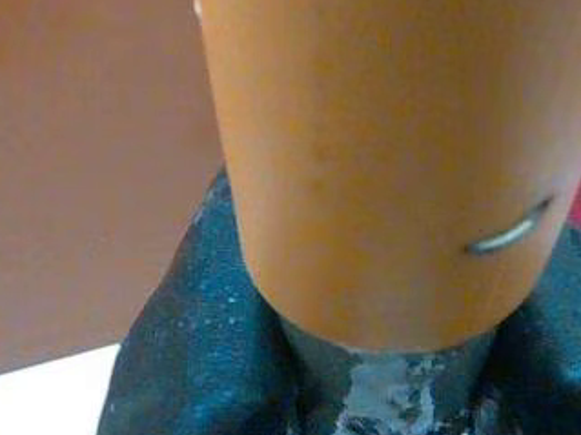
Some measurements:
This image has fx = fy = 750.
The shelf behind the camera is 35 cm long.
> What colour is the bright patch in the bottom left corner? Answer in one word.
White
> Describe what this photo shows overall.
A smooth, rounded orange object fills much of the view, with a short shiny mark near its lower right. Below and around it is something dark blue, with a greyish piece right beneath the rounded end. It is a close-up, so it's hard to say exactly what the objects are.
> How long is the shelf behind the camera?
35 cm
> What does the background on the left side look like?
A plain brown surface
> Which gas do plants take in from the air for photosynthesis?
Carbon dioxide
> What's the distance to the point seen at (436, 15) from the camera position, in mm?
47
